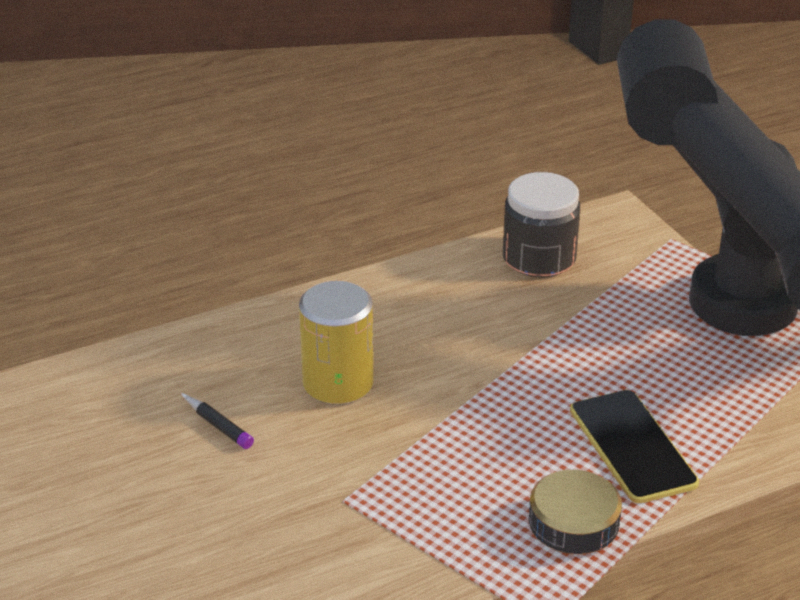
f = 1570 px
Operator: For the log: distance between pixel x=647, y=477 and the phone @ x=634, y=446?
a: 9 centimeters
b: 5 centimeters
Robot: b
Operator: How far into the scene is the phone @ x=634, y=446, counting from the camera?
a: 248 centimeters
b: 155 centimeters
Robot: b
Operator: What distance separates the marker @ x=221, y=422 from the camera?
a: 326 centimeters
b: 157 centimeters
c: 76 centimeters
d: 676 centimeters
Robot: b
